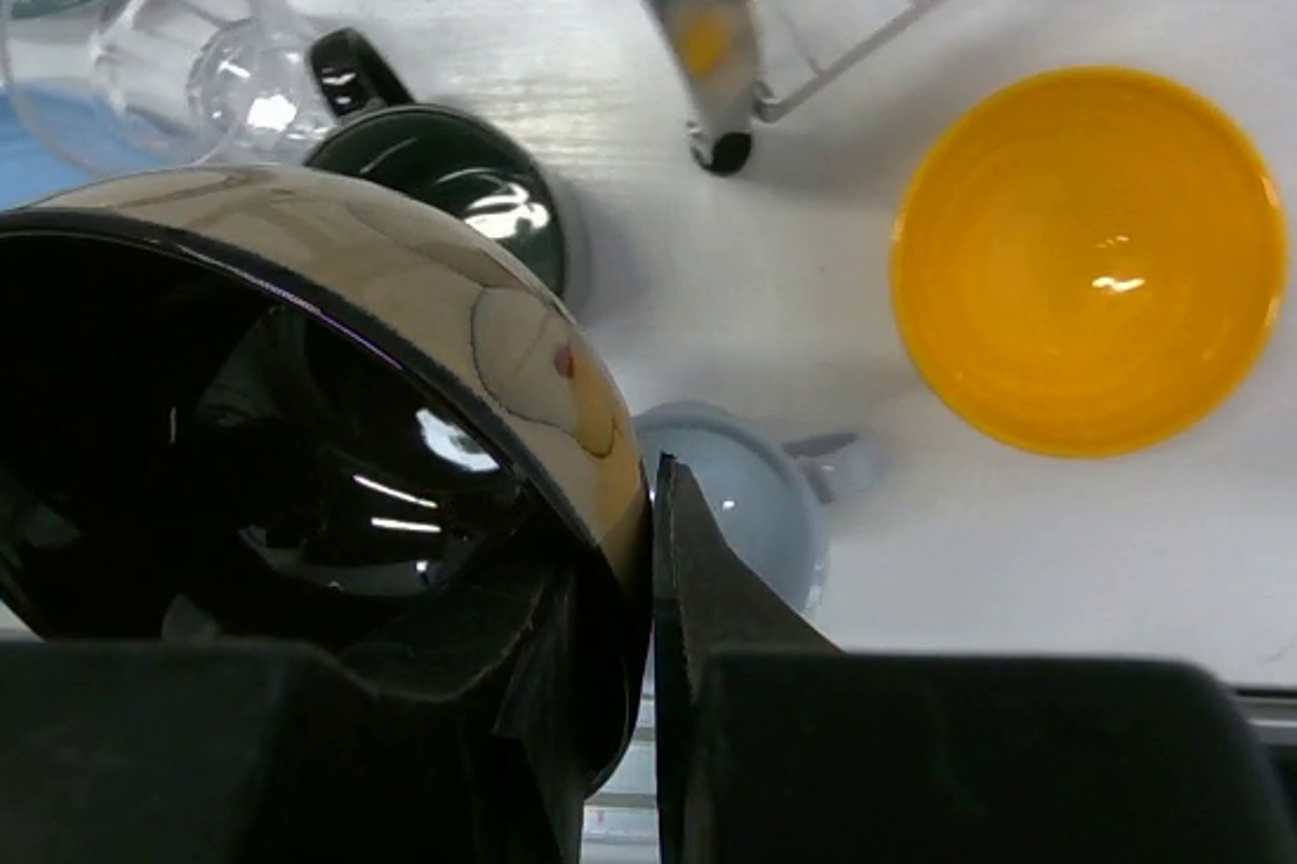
Prompt: Guess how far the orange bowl at pixel 1091,260 is from the lens. Use centimeters. Number only.
Response: 33

Prompt: The orange bowl at pixel 1091,260 less wide than 20cm? Write 1 for yes and 0 for no.
Response: 1

Prompt: Report the depth value at the glossy black bowl at pixel 245,427. Use centimeters. Number only.
Response: 16

